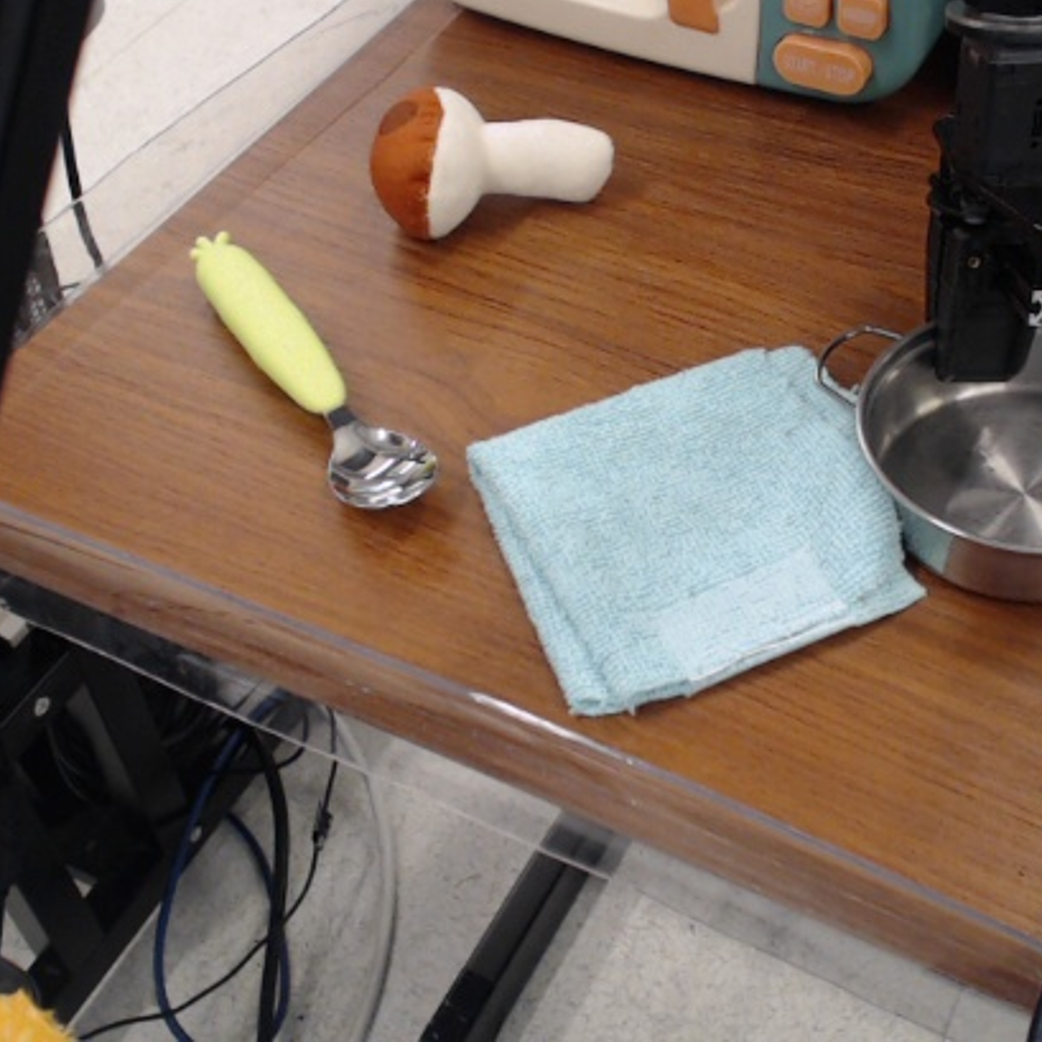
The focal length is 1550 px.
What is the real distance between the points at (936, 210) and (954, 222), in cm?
0.7
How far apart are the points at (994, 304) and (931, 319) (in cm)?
2.7
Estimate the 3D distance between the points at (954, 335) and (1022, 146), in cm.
5.8
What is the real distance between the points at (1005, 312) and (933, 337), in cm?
2.8
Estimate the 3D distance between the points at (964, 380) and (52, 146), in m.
0.336
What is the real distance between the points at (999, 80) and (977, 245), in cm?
4.6
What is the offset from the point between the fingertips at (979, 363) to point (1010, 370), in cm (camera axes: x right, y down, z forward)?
0.8, 0.3, -1.0
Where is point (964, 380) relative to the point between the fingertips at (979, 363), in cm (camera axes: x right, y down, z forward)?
-0.6, 0.6, -1.1
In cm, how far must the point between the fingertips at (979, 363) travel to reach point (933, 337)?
1.6
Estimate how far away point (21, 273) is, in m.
0.167
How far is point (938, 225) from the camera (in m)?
0.463
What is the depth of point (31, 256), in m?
0.168
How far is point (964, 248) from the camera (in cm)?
44.0
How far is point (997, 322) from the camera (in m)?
0.460
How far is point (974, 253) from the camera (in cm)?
43.8
